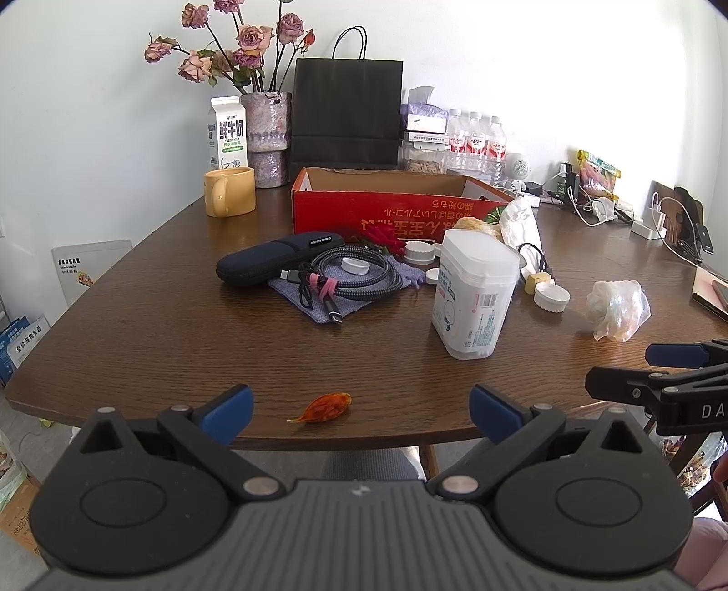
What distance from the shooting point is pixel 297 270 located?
340 millimetres

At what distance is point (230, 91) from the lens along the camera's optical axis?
0.72 metres

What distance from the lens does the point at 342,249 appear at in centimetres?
36.0

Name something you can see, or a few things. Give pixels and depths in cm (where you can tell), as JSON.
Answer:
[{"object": "coiled cable", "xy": [360, 275]}, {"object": "wooden table", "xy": [150, 318], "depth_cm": 27.8}, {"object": "milk carton", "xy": [226, 132], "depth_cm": 63.8}, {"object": "dark zip case", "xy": [259, 263], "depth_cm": 31.3}, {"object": "small orange leaf", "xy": [325, 406], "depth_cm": 19.3}, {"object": "red cardboard box", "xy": [386, 212], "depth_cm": 42.6}]

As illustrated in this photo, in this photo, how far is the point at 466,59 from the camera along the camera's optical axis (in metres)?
0.72

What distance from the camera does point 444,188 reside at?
0.64 meters

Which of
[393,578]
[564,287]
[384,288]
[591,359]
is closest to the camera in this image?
[393,578]

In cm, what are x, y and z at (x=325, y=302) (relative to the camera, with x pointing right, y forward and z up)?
(-3.2, 29.6, 0.1)

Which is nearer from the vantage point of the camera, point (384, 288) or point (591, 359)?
point (591, 359)

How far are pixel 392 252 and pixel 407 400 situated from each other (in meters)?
0.22

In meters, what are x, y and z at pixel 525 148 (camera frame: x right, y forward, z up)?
(0.489, 0.854, 0.463)

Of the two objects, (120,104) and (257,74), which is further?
(120,104)

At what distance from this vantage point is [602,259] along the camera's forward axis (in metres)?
0.48

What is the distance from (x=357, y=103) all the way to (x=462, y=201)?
0.44 m

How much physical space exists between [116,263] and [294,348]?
1.070 feet

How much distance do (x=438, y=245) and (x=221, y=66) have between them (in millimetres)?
683

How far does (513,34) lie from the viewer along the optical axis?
67.1 centimetres

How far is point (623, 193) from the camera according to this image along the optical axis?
0.92 m
